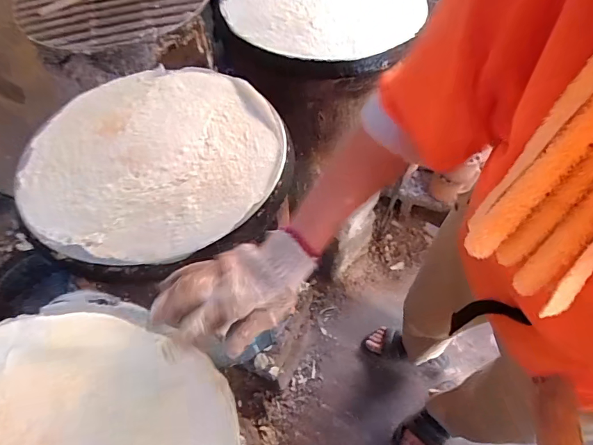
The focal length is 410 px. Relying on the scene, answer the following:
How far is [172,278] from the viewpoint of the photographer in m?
0.45

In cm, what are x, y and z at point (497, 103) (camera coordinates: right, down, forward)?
(13.9, -8.2, 28.9)

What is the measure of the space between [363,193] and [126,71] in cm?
66.2

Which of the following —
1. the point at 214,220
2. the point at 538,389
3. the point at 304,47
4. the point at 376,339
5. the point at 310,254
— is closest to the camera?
the point at 538,389

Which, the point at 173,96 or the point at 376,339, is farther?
the point at 376,339

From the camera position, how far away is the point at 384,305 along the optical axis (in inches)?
50.65

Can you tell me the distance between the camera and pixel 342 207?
1.384 feet

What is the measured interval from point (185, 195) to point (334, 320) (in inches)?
33.26

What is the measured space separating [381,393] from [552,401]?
3.104 ft

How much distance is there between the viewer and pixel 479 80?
0.938 feet

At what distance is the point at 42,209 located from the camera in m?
0.53

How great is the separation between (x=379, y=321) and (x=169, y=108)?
2.971ft

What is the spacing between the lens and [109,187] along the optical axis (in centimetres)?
54.5

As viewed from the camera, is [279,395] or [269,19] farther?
[279,395]

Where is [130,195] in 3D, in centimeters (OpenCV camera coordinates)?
(-21.7, -3.5, 54.0)

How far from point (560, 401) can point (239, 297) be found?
0.27 m

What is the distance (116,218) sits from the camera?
0.52 m

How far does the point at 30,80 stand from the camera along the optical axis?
1.40 metres

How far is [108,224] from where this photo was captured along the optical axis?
50.8 cm

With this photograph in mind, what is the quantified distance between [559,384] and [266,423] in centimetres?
95.1

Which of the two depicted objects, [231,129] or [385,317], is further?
[385,317]

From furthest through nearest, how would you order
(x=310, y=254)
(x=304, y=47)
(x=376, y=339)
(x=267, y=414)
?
(x=376, y=339)
(x=267, y=414)
(x=304, y=47)
(x=310, y=254)

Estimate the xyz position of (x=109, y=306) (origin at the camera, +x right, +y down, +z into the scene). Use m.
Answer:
(-0.208, 0.095, 0.455)
